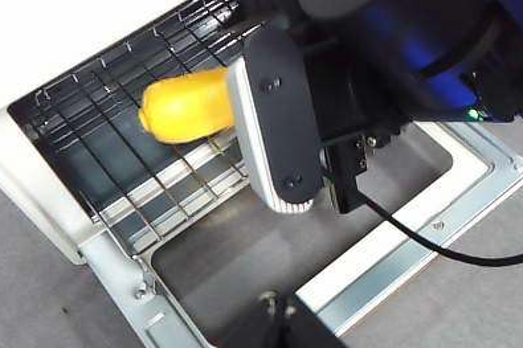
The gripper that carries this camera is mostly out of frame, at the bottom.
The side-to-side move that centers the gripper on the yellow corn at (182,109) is 58 mm left.
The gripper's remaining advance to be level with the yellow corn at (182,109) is 236 mm.
